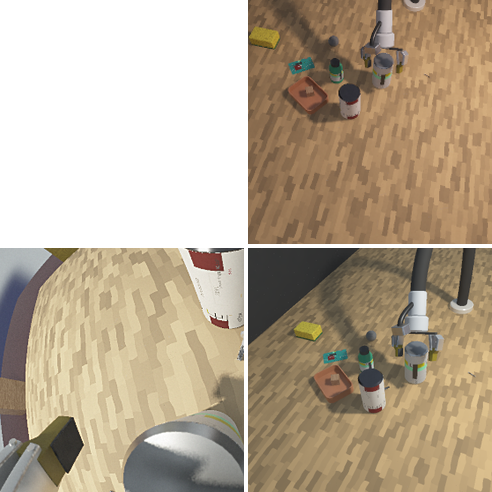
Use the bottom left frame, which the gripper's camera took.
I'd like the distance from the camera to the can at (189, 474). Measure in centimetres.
5.2 cm

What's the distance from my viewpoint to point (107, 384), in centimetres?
25.0 cm

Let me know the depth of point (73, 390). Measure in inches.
11.8 in

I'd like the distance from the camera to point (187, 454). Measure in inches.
2.1 in

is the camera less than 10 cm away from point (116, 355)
no

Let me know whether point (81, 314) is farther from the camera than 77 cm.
no

